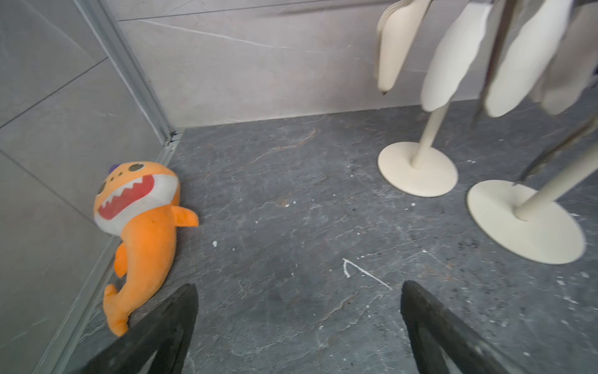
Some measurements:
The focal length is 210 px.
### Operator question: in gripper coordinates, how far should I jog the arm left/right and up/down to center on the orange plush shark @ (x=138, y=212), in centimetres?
The sideways and vertical offset from the gripper's axis to the orange plush shark @ (x=138, y=212) is 22.5cm to the left and 8.4cm down.

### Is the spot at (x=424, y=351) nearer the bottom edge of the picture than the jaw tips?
Yes.

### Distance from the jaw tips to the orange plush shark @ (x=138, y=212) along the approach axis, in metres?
I'd say 0.180m.

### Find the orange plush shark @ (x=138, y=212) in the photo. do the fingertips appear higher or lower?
The fingertips are lower in the photo.

